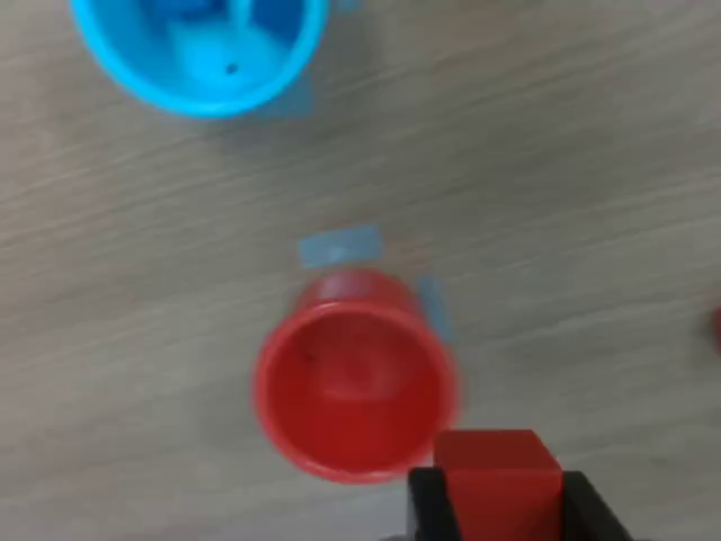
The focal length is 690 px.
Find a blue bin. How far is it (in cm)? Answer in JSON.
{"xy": [216, 62], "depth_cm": 33.5}
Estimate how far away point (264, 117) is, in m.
0.350
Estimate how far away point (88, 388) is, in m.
0.399
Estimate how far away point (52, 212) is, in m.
0.368
